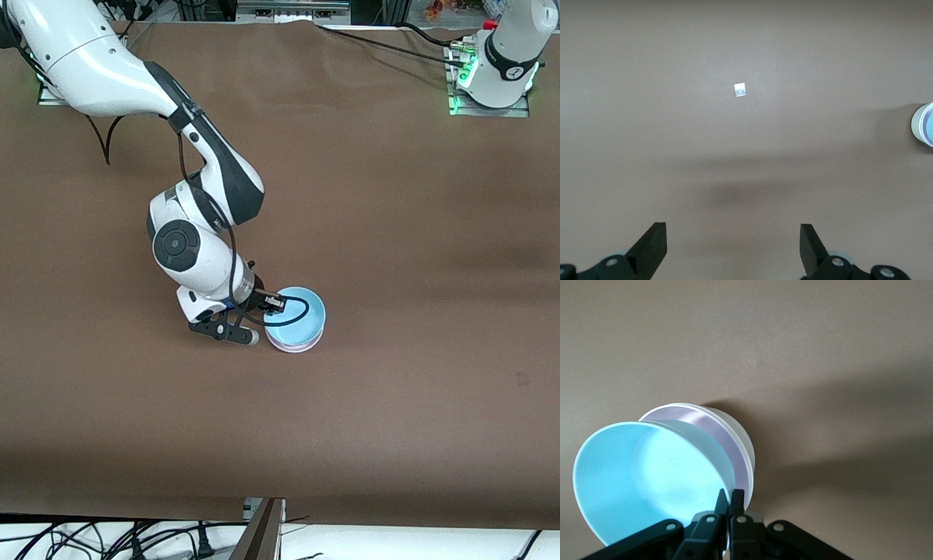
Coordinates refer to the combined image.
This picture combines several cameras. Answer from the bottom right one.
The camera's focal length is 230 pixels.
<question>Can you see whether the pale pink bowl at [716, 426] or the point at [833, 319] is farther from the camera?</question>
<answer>The pale pink bowl at [716, 426] is the farther one.</answer>
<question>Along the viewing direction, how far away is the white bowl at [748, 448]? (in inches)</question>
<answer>8.1 inches.</answer>
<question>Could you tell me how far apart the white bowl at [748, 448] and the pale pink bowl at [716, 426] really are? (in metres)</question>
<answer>It's about 0.037 metres.</answer>
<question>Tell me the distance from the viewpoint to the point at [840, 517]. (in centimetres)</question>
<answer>21.0 centimetres or so.</answer>
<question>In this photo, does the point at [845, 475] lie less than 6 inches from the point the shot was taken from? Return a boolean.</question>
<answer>False</answer>
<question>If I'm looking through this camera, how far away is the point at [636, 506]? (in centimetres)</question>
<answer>Close to 18.7 centimetres.</answer>
